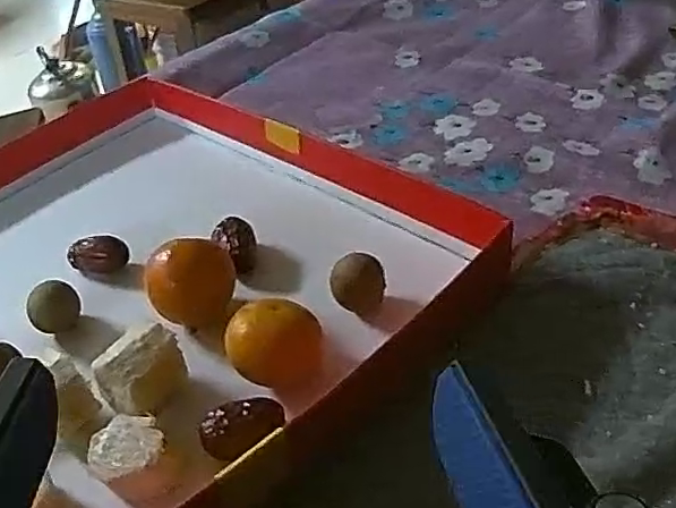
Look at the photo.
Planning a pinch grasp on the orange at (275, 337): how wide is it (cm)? 3.3 centimetres.
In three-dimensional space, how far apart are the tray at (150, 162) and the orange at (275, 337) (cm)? 18.7 centimetres.
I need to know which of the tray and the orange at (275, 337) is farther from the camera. The tray.
